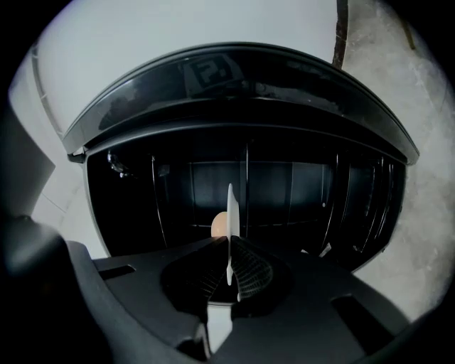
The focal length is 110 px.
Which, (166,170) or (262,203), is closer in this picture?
(166,170)

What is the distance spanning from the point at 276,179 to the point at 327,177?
0.276 meters

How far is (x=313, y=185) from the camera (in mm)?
417

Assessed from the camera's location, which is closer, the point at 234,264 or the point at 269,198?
the point at 234,264

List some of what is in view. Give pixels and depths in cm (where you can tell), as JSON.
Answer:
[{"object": "plate", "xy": [229, 210]}, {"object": "food", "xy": [219, 225], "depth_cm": 12.5}]

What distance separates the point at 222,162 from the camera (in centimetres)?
41.1

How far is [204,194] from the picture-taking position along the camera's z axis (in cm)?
44.0

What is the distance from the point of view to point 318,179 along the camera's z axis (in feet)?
1.350

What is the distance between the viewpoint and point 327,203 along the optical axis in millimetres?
413

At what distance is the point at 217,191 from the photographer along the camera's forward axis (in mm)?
434

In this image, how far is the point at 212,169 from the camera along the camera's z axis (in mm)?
420

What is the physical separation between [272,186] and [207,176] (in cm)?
26.8

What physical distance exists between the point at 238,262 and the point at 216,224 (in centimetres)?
5.1

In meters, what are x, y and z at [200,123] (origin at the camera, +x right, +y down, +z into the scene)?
(-0.032, -0.065, 0.108)

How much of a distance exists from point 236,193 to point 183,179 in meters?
0.229

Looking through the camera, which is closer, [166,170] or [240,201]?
[166,170]

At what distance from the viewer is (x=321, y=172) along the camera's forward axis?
40.7 cm

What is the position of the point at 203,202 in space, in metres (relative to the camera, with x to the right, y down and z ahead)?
(-0.107, 0.085, 0.446)
